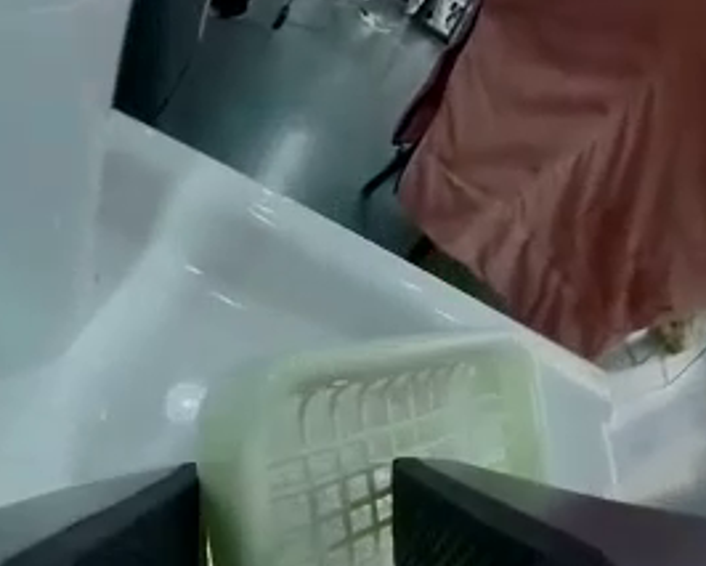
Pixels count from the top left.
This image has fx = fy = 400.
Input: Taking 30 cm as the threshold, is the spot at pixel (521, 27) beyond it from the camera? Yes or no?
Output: yes
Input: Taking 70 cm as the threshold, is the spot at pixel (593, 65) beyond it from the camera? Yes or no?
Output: no
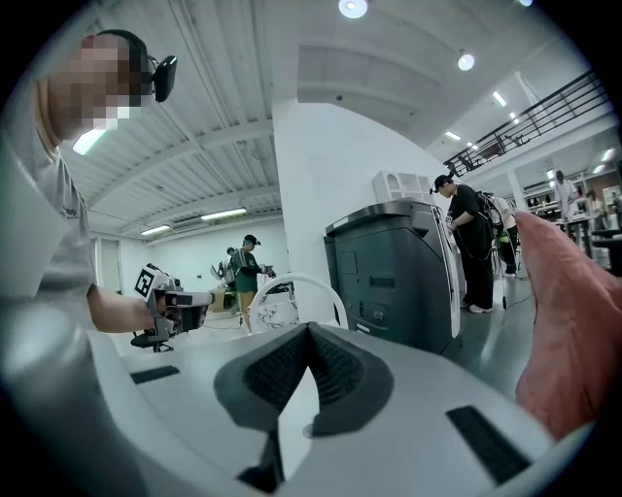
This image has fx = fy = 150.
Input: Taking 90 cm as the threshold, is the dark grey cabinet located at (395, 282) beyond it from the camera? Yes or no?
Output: no
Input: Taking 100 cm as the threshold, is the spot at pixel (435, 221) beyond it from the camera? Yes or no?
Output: no
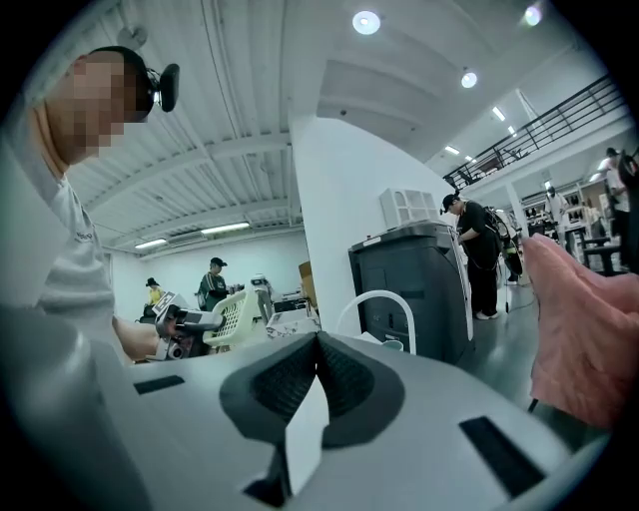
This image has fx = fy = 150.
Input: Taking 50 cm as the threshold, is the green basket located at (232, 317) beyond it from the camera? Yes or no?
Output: no
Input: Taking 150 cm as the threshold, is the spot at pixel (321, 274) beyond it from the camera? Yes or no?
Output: no
